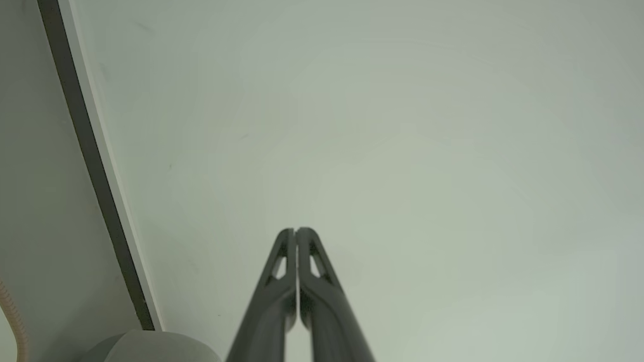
* **pixel (175,331) or pixel (222,7) in front:** pixel (222,7)
* **pixel (211,96) z-depth:** 24.7in
* **range to pixel (223,327):** 34.8in
